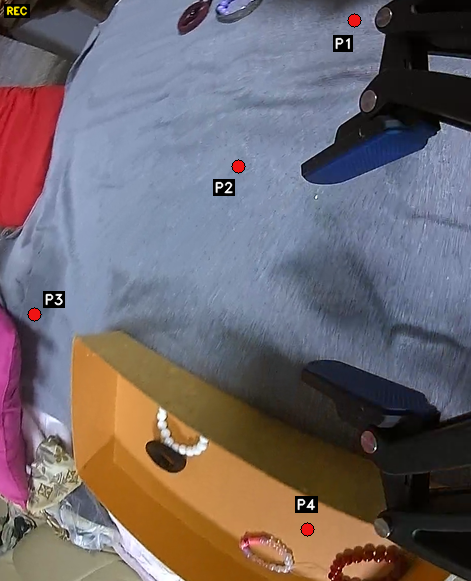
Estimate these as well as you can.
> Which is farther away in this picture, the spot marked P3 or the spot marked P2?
the spot marked P3
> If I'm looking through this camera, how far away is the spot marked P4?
197 millimetres
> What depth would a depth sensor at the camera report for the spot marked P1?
167 millimetres
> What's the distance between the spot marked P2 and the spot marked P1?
165 millimetres
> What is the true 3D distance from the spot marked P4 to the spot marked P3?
511 millimetres
